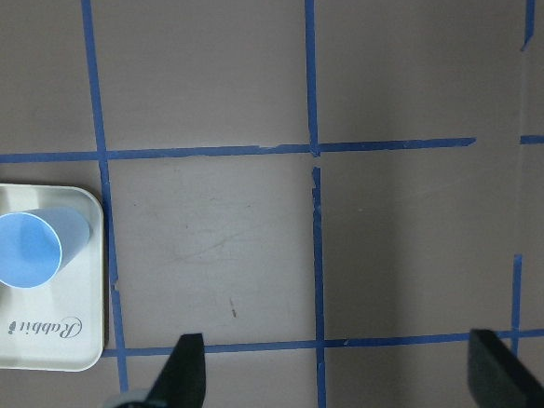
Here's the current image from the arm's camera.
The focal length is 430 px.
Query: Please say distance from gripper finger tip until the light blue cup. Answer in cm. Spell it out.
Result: Forty-five centimetres.
